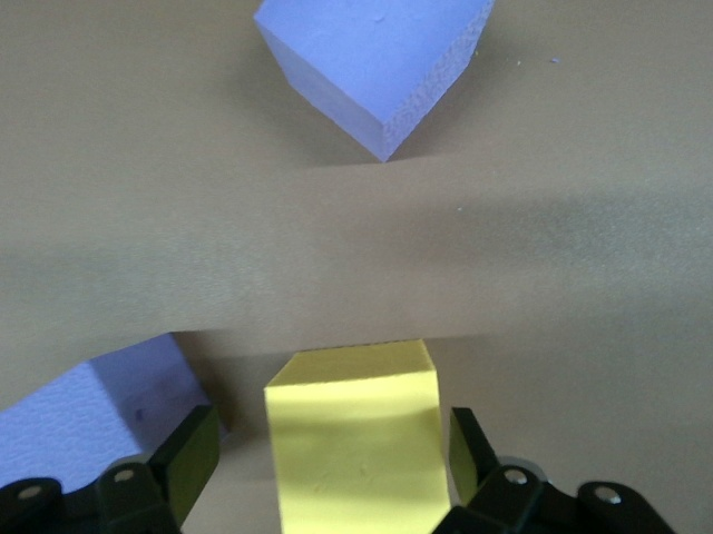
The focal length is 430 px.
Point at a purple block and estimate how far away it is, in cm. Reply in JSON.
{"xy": [372, 61], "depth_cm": 14.5}
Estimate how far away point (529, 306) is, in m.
0.20
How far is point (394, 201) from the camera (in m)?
0.21
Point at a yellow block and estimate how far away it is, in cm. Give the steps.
Pixel: (354, 416)
Edges: (273, 451), (440, 434)
Span in the image = √((440 - 273)² + (451 - 434)²) = 168 px
Real span ≈ 5.8 cm
Depth = focal length × real span / span in the image = 430 × 5.8 / 168 = 14.8 cm
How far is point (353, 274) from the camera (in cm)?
20.8
